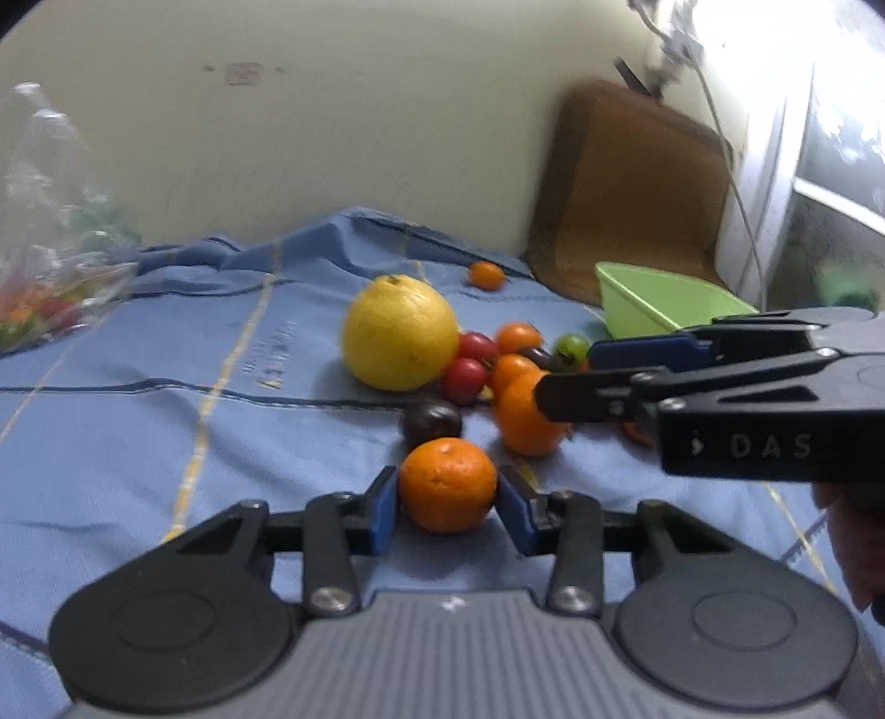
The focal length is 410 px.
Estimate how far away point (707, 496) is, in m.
0.183
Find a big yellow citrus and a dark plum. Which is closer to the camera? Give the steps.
Big yellow citrus: at (400, 332), depth ≈ 19.9 cm
Dark plum: at (432, 421), depth ≈ 17.9 cm
Compare the depths: 17.9 < 19.9
Answer: dark plum
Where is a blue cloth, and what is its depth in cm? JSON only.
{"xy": [166, 421], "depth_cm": 17.5}
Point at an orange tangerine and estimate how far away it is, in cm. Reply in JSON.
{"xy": [447, 484], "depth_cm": 13.1}
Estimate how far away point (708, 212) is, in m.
0.529
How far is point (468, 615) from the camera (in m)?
0.056
